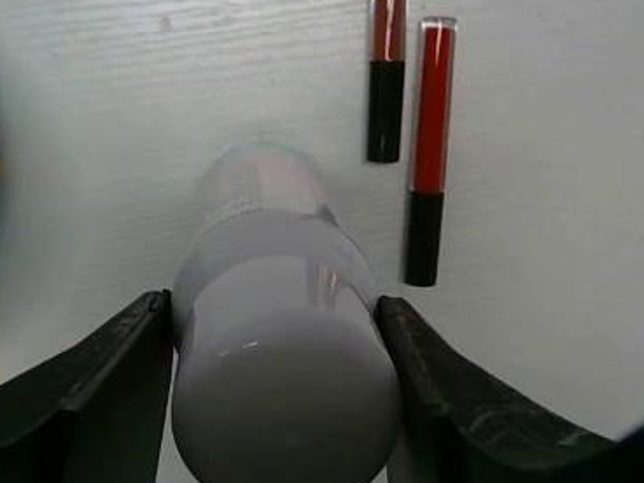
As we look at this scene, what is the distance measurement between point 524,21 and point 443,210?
0.079 metres

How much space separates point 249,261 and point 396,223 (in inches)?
6.28

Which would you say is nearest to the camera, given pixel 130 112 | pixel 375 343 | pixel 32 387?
pixel 32 387

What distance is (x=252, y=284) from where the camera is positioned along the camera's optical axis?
0.120 meters

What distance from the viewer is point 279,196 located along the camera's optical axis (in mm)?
171

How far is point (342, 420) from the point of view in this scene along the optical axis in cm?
11.2

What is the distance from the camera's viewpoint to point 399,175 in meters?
0.276

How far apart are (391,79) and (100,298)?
146mm

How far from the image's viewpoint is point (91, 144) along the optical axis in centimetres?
26.4

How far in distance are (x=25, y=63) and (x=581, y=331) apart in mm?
252

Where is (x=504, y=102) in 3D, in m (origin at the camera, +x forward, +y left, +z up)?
(0.273, -0.072, 0.055)

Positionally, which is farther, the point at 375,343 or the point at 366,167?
the point at 366,167

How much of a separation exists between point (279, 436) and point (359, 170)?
17.5 cm

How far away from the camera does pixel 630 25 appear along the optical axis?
270 mm

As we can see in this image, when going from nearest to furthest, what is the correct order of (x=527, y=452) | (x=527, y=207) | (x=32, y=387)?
1. (x=527, y=452)
2. (x=32, y=387)
3. (x=527, y=207)

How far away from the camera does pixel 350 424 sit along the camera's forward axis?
0.369 ft

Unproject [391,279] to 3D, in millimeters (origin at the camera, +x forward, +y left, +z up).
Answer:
(287, -28, -15)

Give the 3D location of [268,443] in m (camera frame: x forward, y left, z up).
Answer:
(0.112, 0.009, -0.033)

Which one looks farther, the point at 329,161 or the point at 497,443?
the point at 329,161

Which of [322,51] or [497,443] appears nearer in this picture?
[497,443]

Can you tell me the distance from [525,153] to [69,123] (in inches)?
7.12

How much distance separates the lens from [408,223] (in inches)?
10.94

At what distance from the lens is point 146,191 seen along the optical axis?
0.270m
